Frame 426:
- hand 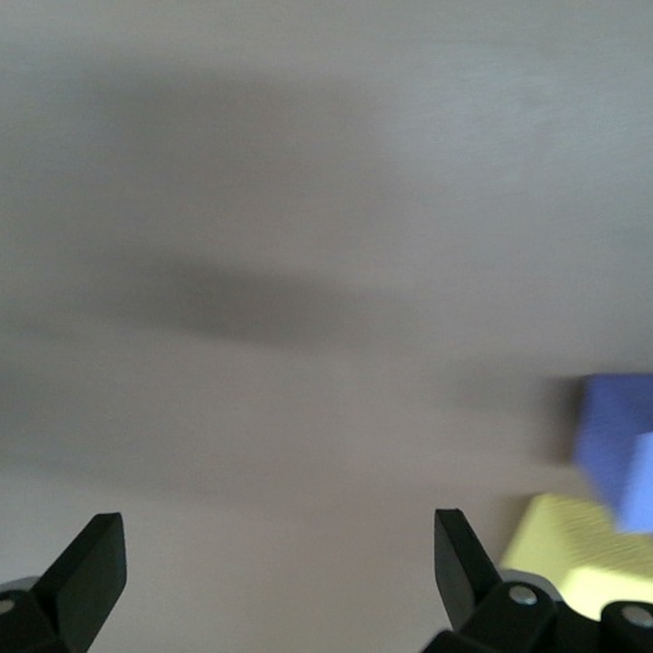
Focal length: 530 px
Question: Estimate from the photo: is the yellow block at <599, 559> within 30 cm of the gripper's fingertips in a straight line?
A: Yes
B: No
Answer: A

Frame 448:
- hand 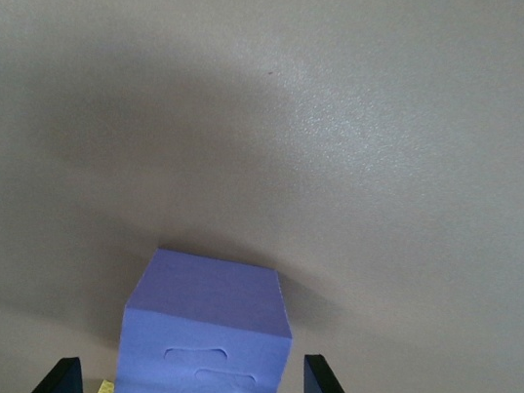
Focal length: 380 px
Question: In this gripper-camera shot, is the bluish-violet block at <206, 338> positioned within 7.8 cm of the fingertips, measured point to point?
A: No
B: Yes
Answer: B

